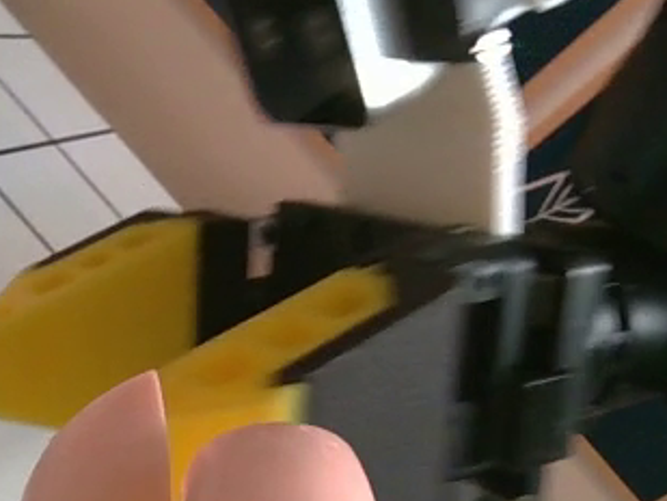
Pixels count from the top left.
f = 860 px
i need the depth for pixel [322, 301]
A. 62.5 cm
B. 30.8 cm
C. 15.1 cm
C
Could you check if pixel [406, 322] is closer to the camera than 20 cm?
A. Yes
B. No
A
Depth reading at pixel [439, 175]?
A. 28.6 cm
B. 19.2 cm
B
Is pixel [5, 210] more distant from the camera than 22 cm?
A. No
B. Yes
B
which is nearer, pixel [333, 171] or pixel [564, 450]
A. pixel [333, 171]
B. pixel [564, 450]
B
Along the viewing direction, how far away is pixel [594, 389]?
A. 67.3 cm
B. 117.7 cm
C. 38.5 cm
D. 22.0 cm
D
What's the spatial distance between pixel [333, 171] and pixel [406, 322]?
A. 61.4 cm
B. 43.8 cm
A
